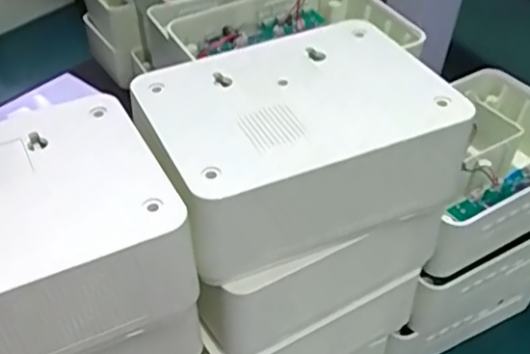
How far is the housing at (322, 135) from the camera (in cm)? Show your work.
Edges: (183, 201), (468, 99)
Real size ≈ 15.0 cm
Apparent size = √((468 - 183)² + (201 - 99)²) = 303 px
Focal length ≈ 620 px
Depth = focal length × real size / apparent size = 620 × 15.0 / 303 = 30.7 cm
